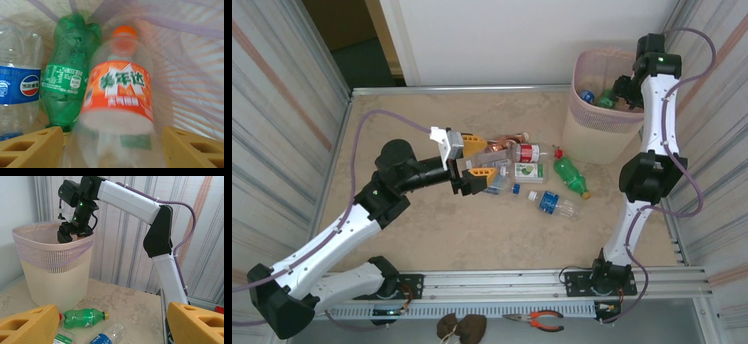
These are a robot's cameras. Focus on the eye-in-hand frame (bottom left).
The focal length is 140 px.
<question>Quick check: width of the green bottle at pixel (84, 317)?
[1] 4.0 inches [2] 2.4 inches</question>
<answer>[2]</answer>
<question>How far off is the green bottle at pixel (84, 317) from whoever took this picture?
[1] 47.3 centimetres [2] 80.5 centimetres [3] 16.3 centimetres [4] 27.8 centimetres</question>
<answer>[1]</answer>
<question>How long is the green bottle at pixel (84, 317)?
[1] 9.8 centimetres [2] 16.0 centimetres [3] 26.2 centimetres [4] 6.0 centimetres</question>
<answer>[2]</answer>
